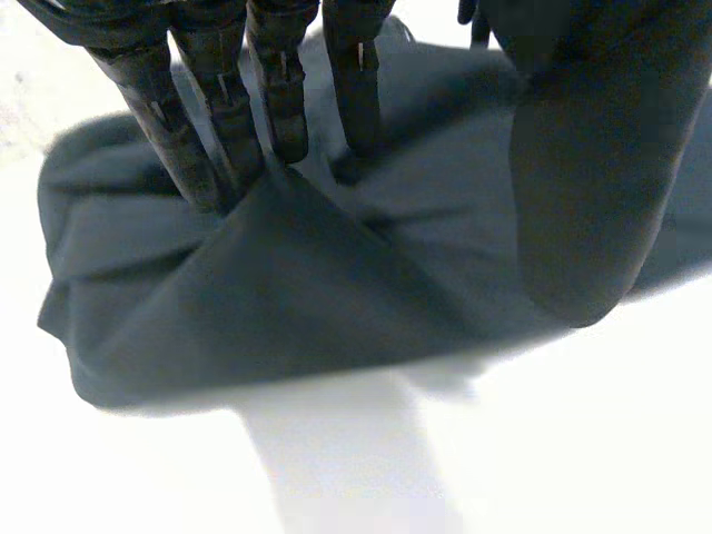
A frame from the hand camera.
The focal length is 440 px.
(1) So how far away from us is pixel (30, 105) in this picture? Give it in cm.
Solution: 63.3 cm.
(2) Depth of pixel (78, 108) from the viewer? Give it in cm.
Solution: I'd estimate 66.3 cm.
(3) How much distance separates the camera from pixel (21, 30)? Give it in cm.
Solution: Roughly 59.3 cm.
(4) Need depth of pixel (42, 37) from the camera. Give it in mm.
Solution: 607 mm or so.
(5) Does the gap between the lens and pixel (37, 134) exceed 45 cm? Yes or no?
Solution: yes
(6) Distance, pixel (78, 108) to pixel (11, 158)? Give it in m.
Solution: Close to 0.122 m.
